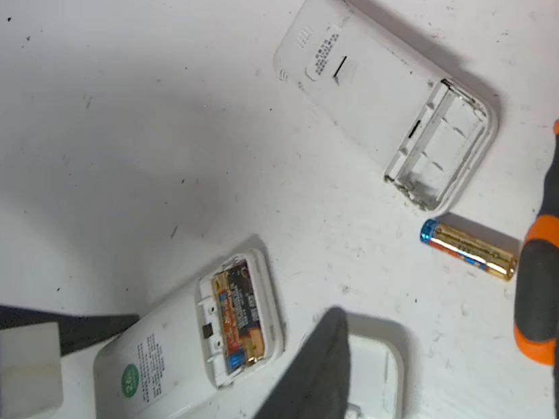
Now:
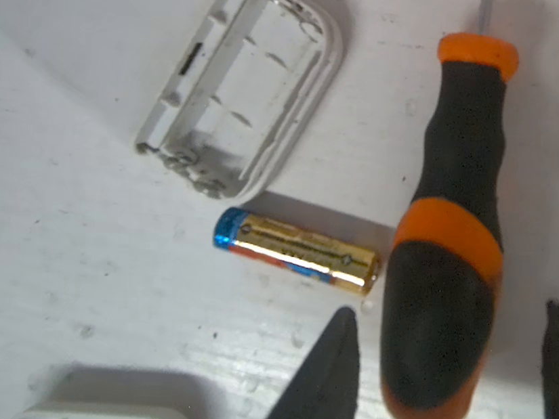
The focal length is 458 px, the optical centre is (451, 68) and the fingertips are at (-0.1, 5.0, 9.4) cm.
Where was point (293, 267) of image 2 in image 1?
[464, 258]
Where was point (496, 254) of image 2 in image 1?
out of view
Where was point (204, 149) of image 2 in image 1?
[416, 183]
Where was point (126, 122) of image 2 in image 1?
[380, 163]
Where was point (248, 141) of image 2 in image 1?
[441, 179]
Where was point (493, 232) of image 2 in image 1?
out of view
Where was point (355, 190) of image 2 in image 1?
[502, 215]
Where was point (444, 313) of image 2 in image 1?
[552, 283]
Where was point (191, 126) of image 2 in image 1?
[410, 169]
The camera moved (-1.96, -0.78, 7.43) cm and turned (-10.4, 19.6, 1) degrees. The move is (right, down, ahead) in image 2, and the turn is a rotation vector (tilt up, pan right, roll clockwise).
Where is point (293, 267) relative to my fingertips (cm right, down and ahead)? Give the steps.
In image 1: (464, 258)
Lens distortion: small
Corrected for the turn = (464, 258) rotated by (10.4, -19.6, -1) degrees = (309, 173)
Parallax in y = 173 - 267 = -94 px
Pixels from centre = 173 - 68 = 105 px
Depth = (focal length * move down - pixels from centre * move ahead) / parallax = (458 * (-0.78) - 105 * 7.43) / (-94) = (-357.24 - 780.15) / (-94) = -1137.39 / (-94) = 12.1 cm
Right of the camera ≈ -4.2 cm
Down from the camera ≈ 4.9 cm
Offset = (right, down, depth) - fingertips = (-4.2, 4.9, 12.1) - (-0.1, 5.0, 9.4) = (-4.1, -0.1, 2.7) cm
Is that point where the fingertips would close? no
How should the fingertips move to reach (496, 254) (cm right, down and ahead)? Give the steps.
In image 1: out of view, so can't triangulate
Depth by eye ≈ 9.9 cm
Right of the camera ≈ 1.0 cm
Down from the camera ≈ 3.8 cm
Offset = (right, down, depth) - fingertips = (1.0, 3.8, 9.9) - (-0.1, 5.0, 9.4) = (1.1, -1.2, 0.5) cm
Is that point where the fingertips would close? maybe
